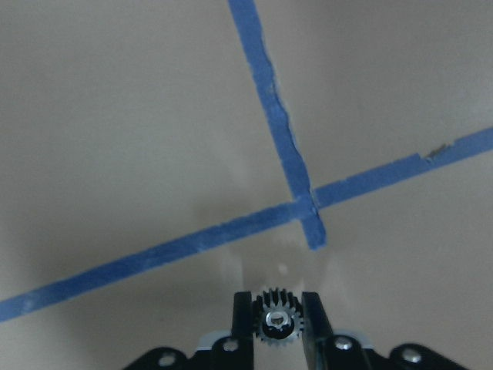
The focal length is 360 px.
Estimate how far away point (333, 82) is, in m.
0.151
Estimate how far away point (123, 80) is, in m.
0.147
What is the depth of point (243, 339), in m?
0.115
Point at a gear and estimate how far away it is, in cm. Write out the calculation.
Location: (278, 308)
Edge pixels: (256, 318), (301, 315)
Apparent span = √((301 - 256)² + (318 - 315)²) = 45 px
Real span ≈ 1.7 cm
Distance = focal length · real span / apparent span = 360 · 1.7 / 45 = 13.6 cm
